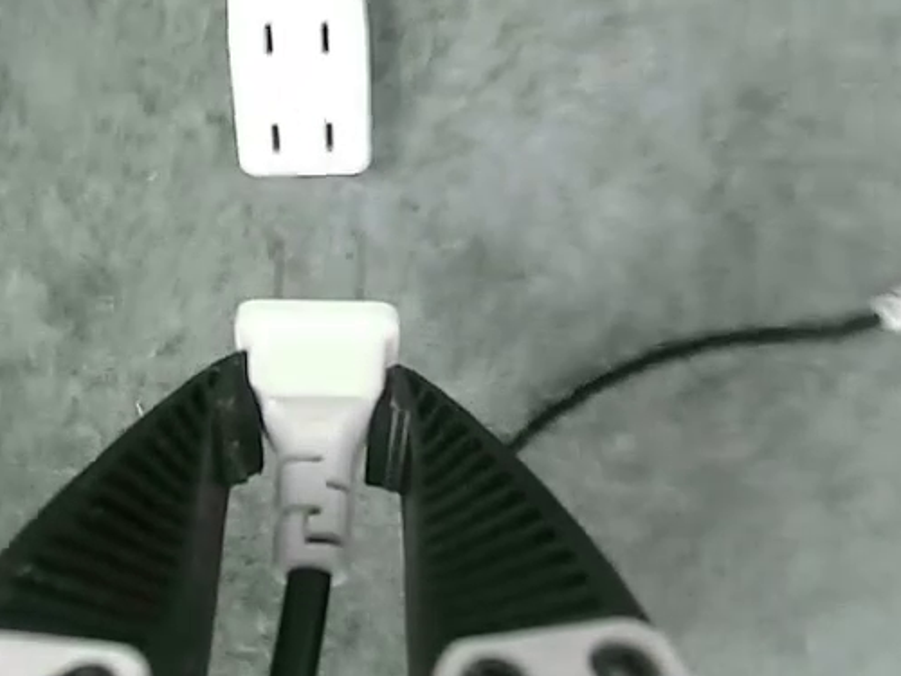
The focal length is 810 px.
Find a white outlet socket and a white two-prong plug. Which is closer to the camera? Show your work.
White outlet socket: pixel (298, 63), depth: about 17.2 cm
White two-prong plug: pixel (316, 357), depth: about 12.3 cm
Compare the depths: 12.3 < 17.2
Answer: white two-prong plug
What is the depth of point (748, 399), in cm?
23.4
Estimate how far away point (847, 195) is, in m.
0.209
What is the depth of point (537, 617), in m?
0.082
